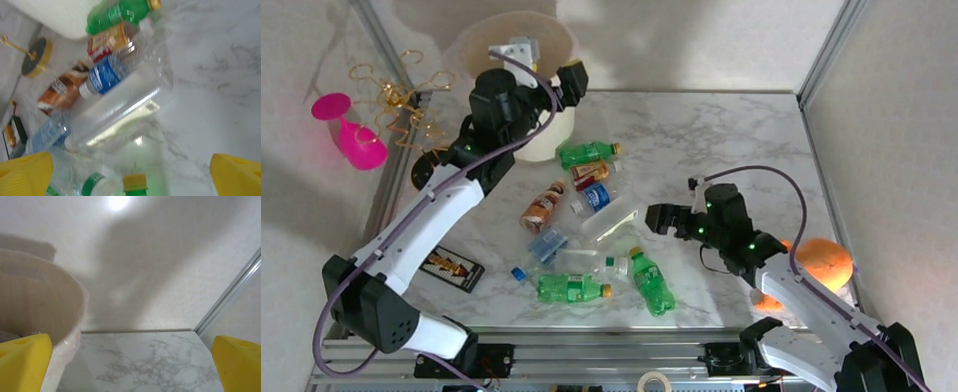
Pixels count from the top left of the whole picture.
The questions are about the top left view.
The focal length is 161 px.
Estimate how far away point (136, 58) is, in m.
0.24
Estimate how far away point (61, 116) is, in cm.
31.4
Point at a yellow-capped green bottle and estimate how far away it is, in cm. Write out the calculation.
Location: (134, 184)
Opposite edges: (123, 184), (147, 184)
Apparent size = 147 − 123 = 24 px
True size ≈ 2.9 cm
Depth = focal length × true size / apparent size = 161 × 2.9 / 24 = 19.5 cm
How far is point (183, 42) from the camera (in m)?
0.27
